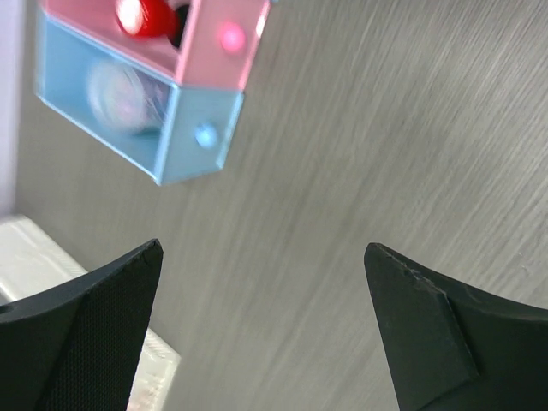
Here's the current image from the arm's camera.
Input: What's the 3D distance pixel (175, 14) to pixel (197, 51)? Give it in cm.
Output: 5
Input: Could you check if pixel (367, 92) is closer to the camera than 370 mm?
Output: yes
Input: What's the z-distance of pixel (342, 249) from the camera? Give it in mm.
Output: 271
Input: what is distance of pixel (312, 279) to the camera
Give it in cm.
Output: 29
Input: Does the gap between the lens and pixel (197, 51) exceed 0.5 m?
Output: no
